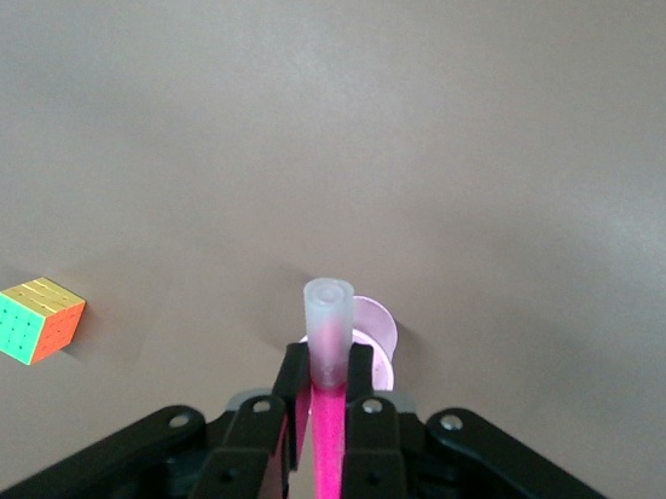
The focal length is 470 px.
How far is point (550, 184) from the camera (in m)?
0.437
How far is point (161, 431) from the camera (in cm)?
10.6
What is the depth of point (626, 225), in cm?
43.2
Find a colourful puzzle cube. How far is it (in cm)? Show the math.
Position in the image: (35, 314)
Opposite edges: (14, 356), (51, 282)
Span in pixels = √((51 − 14)² + (356 − 282)²) = 83 px
True span ≈ 8.3 cm
Depth = focal length × true span / span in pixels = 470 × 8.3 / 83 = 47.0 cm
